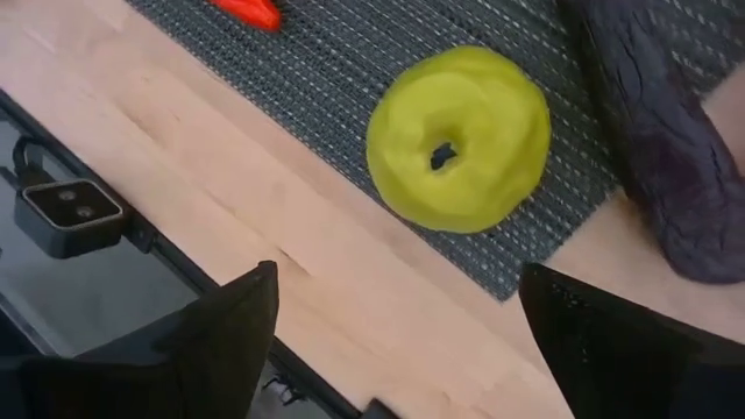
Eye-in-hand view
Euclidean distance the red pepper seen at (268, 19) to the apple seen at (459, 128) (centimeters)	13
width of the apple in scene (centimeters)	7
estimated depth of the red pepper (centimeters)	19
